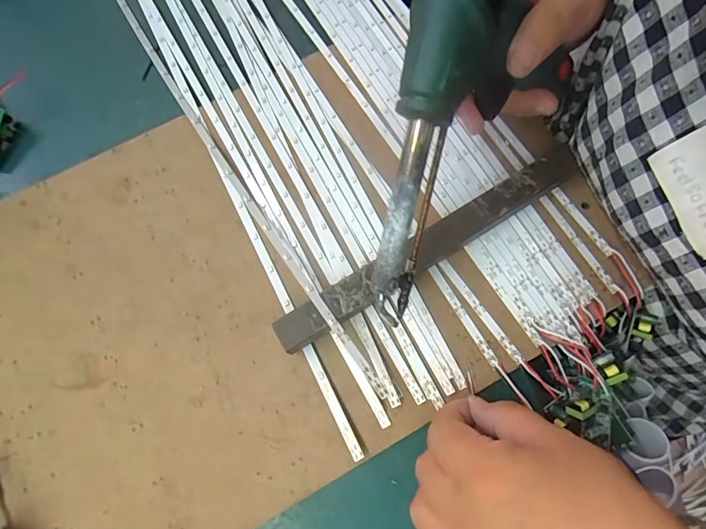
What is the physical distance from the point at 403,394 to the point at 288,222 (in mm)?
134

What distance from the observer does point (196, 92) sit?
313 mm

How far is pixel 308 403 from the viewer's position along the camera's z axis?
10.03 inches

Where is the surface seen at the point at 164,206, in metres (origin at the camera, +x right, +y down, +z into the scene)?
(-0.125, -0.039, 0.296)

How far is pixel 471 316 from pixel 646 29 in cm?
17.2

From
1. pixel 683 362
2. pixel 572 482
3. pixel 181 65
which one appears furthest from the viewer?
pixel 181 65

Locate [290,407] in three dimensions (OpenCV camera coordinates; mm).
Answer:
(-36, 86, 254)

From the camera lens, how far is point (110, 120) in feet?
1.088

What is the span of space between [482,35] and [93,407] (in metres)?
0.292

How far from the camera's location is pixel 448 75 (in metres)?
0.174

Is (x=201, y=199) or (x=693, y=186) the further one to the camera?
(x=201, y=199)

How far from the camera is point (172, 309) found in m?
0.277

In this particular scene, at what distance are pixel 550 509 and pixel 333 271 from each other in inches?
6.82

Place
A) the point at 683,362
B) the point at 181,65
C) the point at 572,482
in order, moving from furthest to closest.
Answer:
1. the point at 181,65
2. the point at 683,362
3. the point at 572,482

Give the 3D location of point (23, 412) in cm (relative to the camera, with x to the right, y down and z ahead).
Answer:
(-19.3, 8.8, 27.0)

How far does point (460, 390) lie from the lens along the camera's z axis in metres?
0.242

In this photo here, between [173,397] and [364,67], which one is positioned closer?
[173,397]

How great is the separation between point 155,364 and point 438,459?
18.0cm

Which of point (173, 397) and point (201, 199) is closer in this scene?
point (173, 397)

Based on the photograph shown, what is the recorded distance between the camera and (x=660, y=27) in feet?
0.573

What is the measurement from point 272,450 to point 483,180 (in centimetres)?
21.6

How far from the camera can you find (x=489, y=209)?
0.253 m

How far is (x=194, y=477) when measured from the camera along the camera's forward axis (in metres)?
0.250
